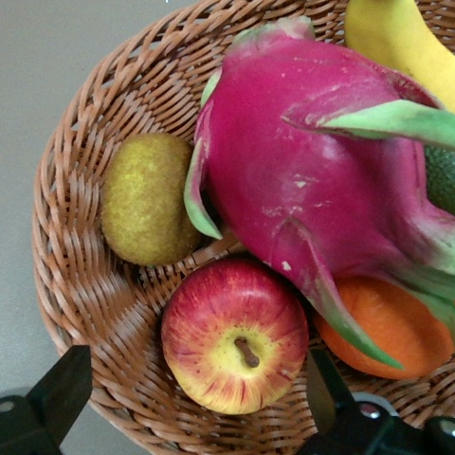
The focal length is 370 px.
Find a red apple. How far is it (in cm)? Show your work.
Location: (235, 329)
Edges: (197, 269), (272, 402)
Size in pixels = sqrt((272 - 197)^2 + (402 - 269)^2) = 153 px
True size ≈ 6.9 cm
Distance from the camera = focal length * true size / size in pixels = 370 * 6.9 / 153 = 16.7 cm
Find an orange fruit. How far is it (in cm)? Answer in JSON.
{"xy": [395, 319], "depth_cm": 16.2}
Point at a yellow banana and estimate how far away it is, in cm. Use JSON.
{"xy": [387, 30], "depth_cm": 18.5}
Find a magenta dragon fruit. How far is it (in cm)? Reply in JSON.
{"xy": [311, 136], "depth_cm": 13.3}
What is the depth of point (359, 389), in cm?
19.9
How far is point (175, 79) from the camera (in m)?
0.196
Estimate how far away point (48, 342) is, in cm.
22.5
